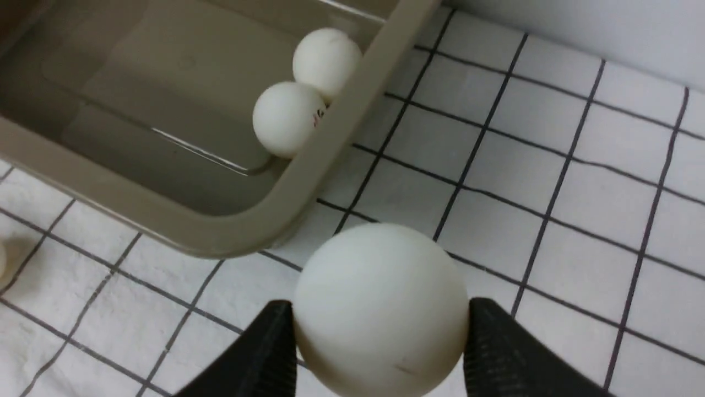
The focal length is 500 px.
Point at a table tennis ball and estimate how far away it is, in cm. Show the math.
Location: (380, 294)
Opposite edges: (293, 310), (467, 310)
Size in pixels = 467 - 293 = 174 px
Physical size ~ 3.7 cm
Distance from the camera = focal length * physical size / size in pixels = 500 * 3.7 / 174 = 10.6 cm
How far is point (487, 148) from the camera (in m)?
0.279
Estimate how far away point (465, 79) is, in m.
0.300
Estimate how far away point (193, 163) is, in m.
0.281
